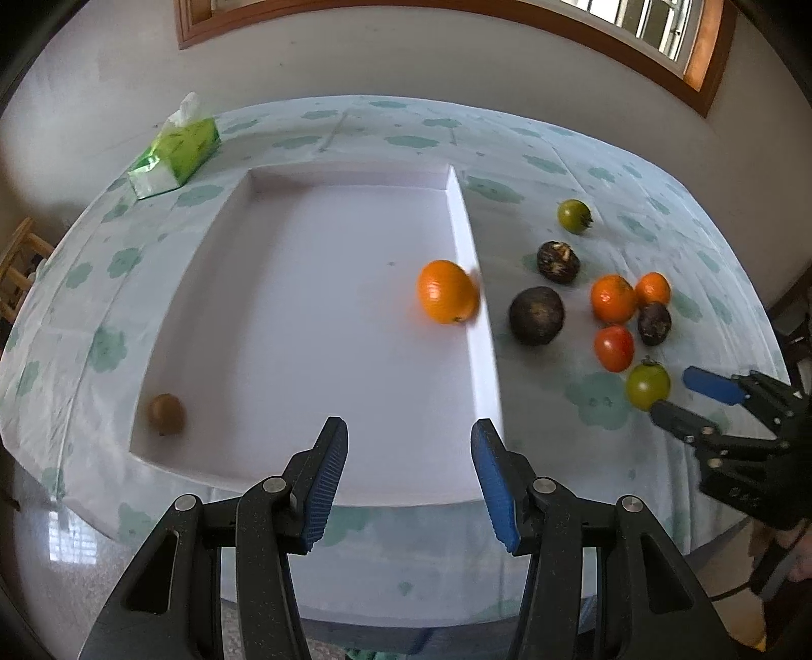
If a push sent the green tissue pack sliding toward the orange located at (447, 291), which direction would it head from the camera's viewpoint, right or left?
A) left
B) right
B
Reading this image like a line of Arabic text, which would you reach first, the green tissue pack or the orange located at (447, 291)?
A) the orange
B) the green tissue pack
A
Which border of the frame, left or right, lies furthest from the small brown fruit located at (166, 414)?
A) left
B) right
B
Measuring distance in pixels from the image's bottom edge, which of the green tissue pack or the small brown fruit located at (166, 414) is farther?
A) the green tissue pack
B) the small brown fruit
A
